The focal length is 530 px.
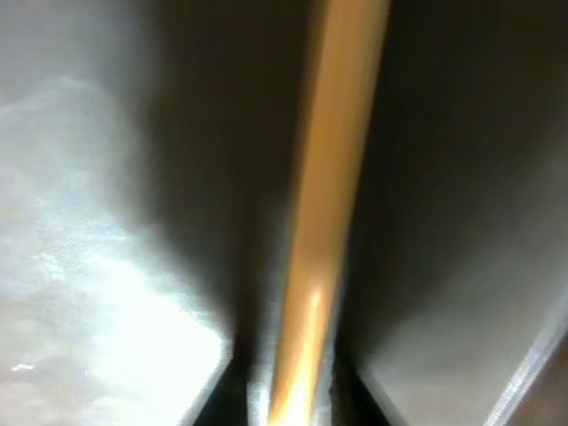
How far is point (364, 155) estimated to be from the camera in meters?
0.076

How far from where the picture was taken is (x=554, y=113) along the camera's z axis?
7.2 cm

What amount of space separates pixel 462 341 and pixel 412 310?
12mm

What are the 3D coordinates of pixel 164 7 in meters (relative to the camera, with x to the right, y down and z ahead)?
(-0.015, -0.026, 0.066)

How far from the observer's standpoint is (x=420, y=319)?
0.091 metres

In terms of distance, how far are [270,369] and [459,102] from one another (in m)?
0.057

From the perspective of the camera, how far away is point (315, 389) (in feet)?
0.319

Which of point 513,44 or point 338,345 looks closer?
point 513,44

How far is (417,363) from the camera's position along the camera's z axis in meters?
0.095

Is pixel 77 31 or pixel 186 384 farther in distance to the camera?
pixel 186 384

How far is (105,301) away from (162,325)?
0.034 ft

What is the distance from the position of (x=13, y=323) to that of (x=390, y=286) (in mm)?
65

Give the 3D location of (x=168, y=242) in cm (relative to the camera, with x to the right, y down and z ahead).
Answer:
(-1.8, 0.5, 8.3)

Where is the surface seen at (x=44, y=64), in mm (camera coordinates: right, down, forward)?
(-32, -20, 70)

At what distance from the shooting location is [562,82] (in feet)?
0.229

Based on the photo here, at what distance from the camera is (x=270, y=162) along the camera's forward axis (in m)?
0.077

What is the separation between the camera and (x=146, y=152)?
0.076 m

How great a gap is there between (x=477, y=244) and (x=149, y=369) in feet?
0.202

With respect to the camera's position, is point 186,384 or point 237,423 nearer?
point 237,423

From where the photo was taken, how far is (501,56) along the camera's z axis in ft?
0.225

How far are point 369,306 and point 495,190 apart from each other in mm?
28
